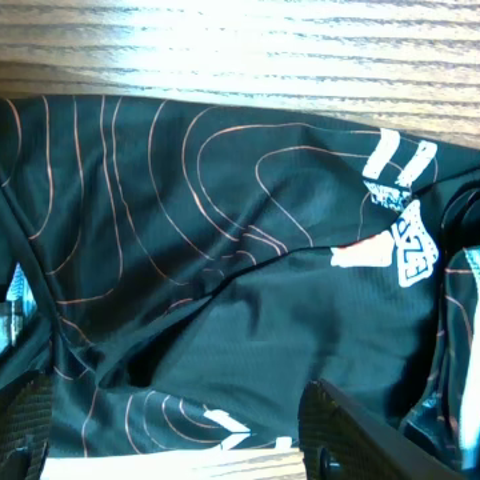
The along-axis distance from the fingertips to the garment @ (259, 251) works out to 91 mm.
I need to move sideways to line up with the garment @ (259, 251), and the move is 34 mm right.
